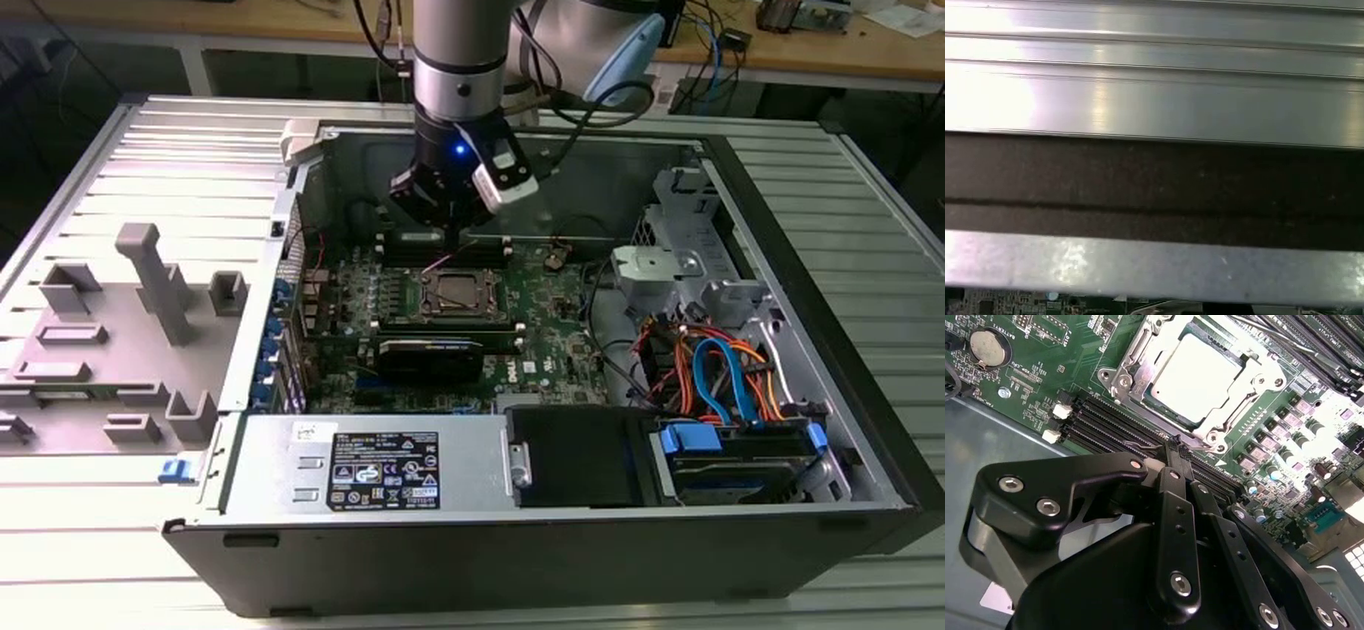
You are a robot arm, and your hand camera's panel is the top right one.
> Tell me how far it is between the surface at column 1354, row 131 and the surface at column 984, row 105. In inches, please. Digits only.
8.5
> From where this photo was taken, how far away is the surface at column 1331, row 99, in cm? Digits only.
21.8
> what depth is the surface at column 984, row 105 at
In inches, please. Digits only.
9.5
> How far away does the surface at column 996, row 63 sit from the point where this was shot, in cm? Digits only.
24.2
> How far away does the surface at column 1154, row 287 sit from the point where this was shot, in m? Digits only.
0.048
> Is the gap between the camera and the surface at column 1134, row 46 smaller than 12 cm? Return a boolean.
False
